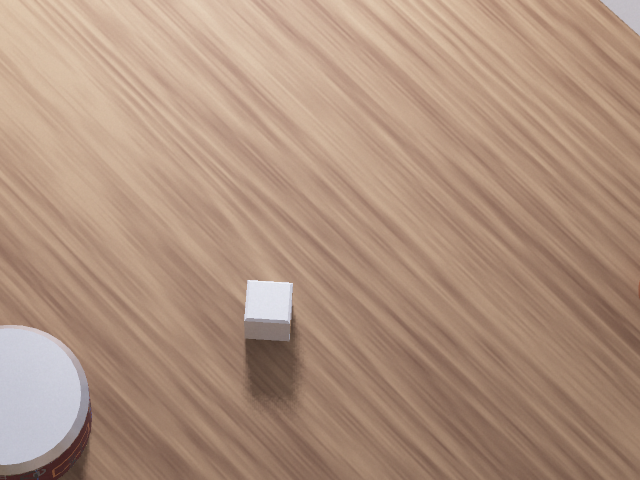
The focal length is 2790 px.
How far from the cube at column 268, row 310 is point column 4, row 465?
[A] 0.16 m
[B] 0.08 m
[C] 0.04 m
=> A
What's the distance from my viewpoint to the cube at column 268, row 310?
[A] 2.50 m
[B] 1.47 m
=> B
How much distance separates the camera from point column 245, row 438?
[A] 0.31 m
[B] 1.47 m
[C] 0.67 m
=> B
